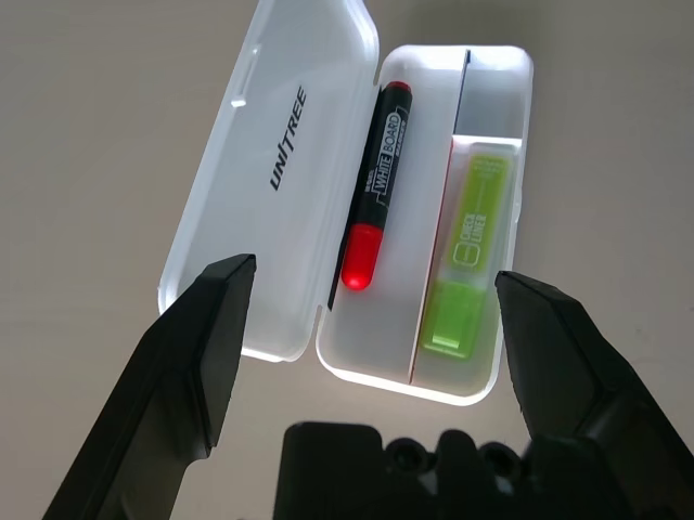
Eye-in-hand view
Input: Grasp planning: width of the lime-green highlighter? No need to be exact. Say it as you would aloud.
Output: twenty-three millimetres
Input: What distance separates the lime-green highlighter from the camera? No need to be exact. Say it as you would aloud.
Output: two hundred five millimetres
